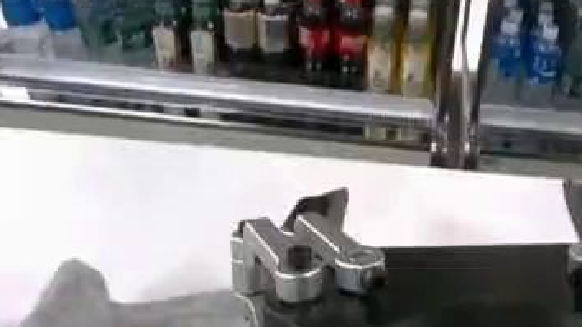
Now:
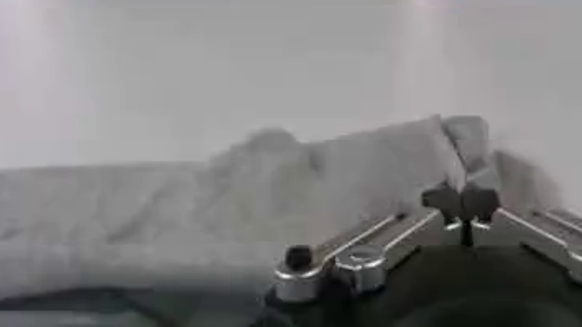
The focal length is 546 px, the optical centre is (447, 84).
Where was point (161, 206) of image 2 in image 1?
out of view
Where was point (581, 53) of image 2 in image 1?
out of view
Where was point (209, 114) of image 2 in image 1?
out of view
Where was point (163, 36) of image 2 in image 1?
out of view
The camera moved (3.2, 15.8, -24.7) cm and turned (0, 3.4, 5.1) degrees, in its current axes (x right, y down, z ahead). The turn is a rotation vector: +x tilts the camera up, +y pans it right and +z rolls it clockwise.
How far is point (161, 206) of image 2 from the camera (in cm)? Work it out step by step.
Same point in image 1: out of view, so can't triangulate
Depth by eye: about 26.1 cm
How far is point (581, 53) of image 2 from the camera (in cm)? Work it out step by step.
Same point in image 1: out of view, so can't triangulate
Depth by eye: about 44.8 cm
